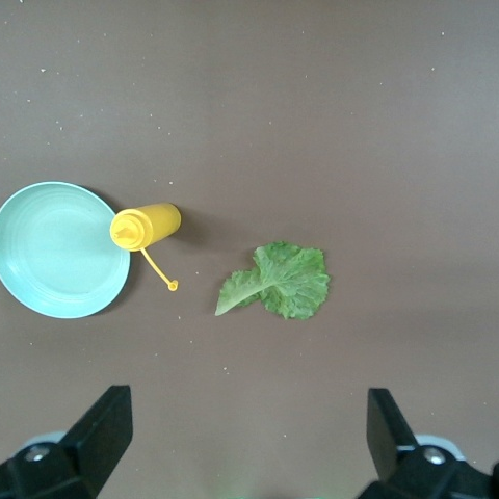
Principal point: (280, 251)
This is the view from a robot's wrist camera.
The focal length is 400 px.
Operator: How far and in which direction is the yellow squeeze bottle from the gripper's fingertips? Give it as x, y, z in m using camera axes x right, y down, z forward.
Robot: [-0.144, -0.085, 0.272]
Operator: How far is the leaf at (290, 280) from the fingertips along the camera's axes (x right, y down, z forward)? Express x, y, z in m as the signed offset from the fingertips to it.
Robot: [0.026, -0.018, 0.419]
